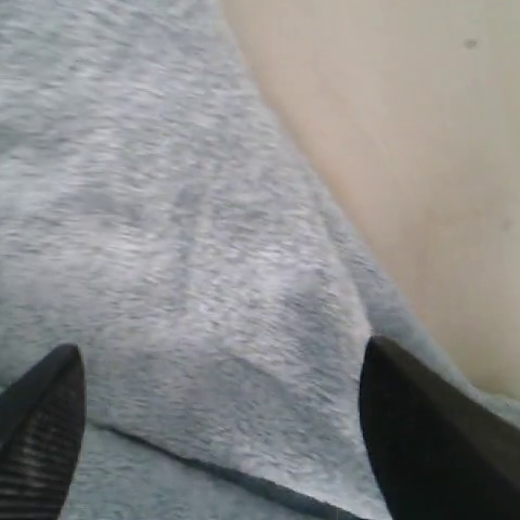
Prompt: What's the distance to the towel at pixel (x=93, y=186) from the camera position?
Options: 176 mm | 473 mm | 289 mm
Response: 176 mm

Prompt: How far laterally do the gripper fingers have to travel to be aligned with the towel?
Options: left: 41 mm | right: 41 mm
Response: left: 41 mm

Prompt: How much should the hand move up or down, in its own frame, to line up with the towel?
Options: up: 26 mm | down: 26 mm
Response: up: 26 mm

